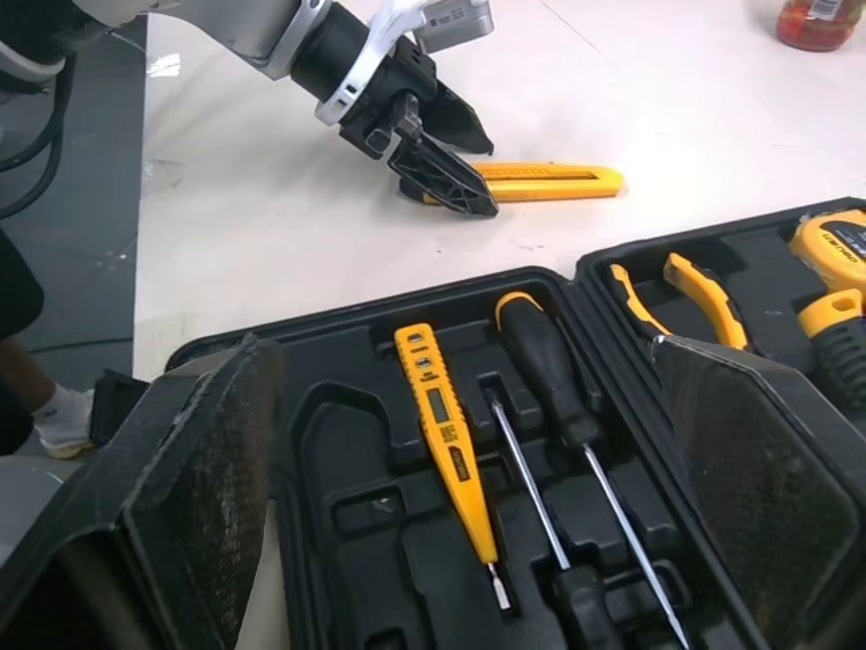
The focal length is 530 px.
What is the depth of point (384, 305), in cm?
25.0
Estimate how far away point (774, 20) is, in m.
0.512
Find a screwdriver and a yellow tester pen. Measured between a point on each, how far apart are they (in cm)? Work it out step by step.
Screwdriver: pixel (533, 341), depth ≈ 23.5 cm
Yellow tester pen: pixel (443, 423), depth ≈ 21.8 cm
Difference across the image ≈ 5.2 cm
Depth difference = 23.5 − 21.8 = 1.7 cm
Total distance = √(difference across the image² + depth difference²) = √(5.2² + 1.7²) = 5.5 cm
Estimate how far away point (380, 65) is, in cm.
28.0
